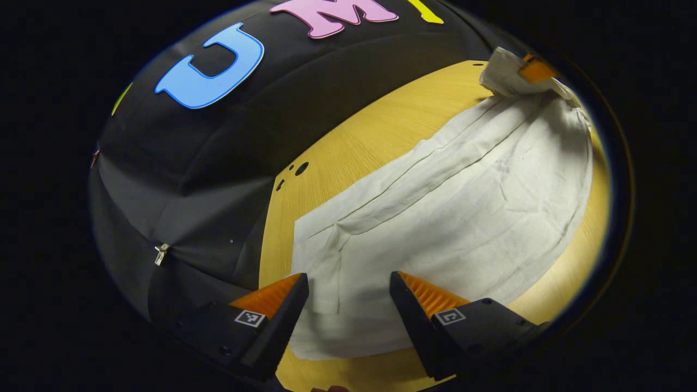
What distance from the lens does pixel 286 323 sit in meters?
0.07

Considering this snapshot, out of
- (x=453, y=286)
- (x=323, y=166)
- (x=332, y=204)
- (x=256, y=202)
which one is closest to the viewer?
(x=453, y=286)

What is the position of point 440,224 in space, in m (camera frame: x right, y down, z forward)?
(0.087, 0.028, 0.146)

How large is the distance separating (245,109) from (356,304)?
490 mm

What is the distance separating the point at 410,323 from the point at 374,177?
21.8 cm

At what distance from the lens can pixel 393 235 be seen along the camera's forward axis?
0.17m

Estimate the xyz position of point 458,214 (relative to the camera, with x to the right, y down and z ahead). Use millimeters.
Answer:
(103, 17, 139)

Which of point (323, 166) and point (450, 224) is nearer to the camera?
point (450, 224)

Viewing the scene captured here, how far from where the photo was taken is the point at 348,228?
21.1cm

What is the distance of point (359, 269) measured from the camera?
0.17m

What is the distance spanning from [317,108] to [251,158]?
0.823 ft

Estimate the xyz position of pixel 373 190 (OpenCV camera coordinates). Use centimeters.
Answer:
(3.5, -1.3, 23.7)

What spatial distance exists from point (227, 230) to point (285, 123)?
445 millimetres

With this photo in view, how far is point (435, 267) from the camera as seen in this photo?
12.4 cm

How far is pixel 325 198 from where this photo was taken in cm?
31.7

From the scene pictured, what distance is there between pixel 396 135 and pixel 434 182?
0.17 metres

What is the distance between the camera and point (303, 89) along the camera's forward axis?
13.68 inches

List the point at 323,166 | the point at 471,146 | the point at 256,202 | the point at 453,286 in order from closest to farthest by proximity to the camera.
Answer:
the point at 453,286
the point at 471,146
the point at 323,166
the point at 256,202

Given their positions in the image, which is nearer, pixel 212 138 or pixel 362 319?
pixel 362 319

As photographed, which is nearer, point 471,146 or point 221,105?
point 471,146

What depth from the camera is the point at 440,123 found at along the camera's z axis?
24.3 cm

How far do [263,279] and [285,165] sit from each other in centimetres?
39.7

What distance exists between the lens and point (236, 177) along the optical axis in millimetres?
467
